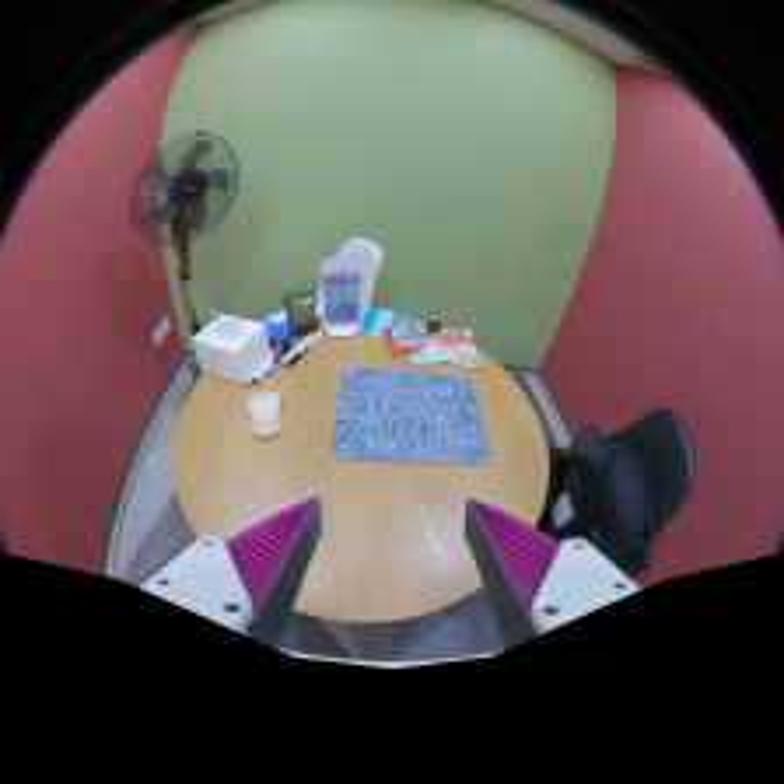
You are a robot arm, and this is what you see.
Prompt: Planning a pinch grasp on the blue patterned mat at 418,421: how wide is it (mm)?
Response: 297 millimetres

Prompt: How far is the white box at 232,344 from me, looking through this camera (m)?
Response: 0.573 metres

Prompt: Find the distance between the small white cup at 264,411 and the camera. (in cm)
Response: 53.1 centimetres

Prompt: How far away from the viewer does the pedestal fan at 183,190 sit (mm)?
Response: 651 millimetres

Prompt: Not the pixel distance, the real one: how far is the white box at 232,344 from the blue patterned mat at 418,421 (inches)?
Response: 16.4 inches

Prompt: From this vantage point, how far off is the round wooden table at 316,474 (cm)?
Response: 49.5 centimetres

